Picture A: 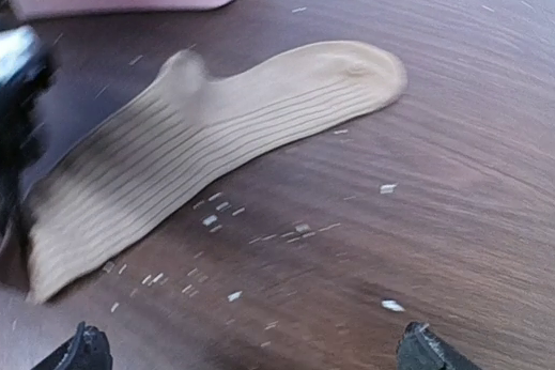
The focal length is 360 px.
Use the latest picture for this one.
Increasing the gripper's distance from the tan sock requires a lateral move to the right.
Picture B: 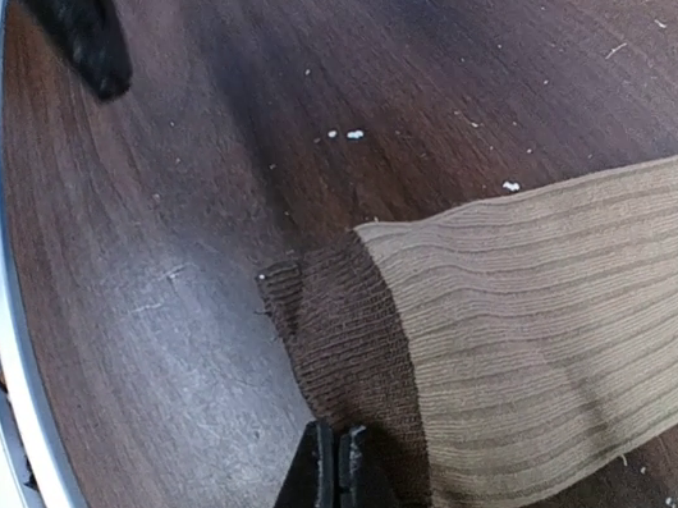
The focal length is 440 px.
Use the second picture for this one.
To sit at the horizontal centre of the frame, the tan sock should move left.
